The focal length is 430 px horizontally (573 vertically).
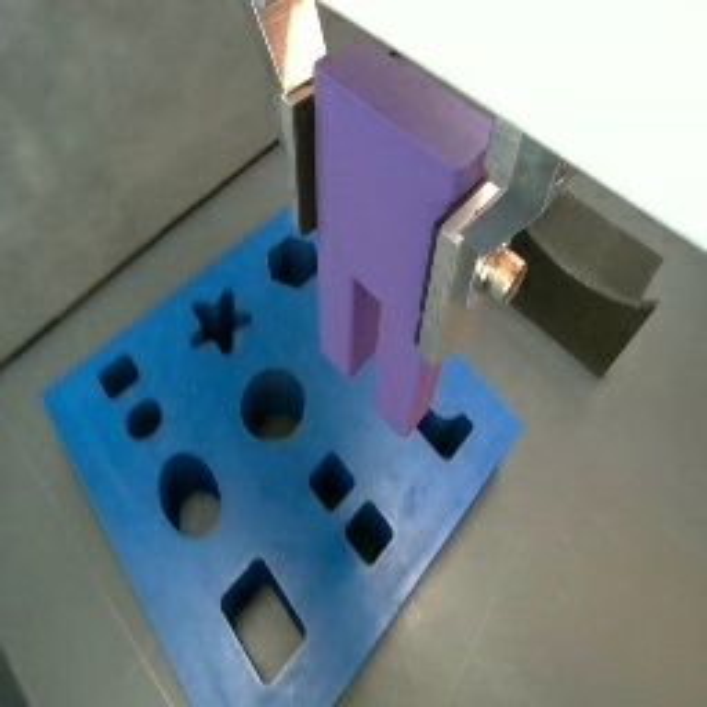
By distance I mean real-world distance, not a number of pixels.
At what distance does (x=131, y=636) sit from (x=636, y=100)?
0.31 metres

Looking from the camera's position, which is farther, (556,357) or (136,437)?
(556,357)

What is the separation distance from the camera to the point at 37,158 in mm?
344

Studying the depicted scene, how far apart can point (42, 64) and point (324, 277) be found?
1.064 ft

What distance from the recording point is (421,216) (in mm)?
131

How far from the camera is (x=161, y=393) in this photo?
28.5 centimetres

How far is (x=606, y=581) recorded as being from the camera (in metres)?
0.30

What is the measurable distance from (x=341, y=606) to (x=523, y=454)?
0.18 m

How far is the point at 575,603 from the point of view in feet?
0.96

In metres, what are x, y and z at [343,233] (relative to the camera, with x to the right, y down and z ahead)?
(-0.001, -0.034, 0.159)

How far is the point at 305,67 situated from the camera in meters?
0.13

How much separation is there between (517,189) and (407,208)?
4.1cm

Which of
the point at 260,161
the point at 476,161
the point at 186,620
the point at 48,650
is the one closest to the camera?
the point at 476,161

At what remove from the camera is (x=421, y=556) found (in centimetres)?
25.1

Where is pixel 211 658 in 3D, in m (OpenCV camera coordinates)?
(-0.069, 0.117, 0.222)

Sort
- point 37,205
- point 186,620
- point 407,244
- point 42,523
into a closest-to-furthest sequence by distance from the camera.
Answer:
point 407,244
point 186,620
point 42,523
point 37,205

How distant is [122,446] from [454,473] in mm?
208

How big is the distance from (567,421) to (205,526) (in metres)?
0.29

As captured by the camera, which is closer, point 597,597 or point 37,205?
point 597,597

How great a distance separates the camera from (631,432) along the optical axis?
0.35 metres

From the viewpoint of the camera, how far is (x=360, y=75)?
13.3 centimetres

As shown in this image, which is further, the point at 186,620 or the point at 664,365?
the point at 664,365

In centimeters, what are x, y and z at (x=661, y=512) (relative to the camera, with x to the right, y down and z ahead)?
(24.0, 8.9, 32.5)
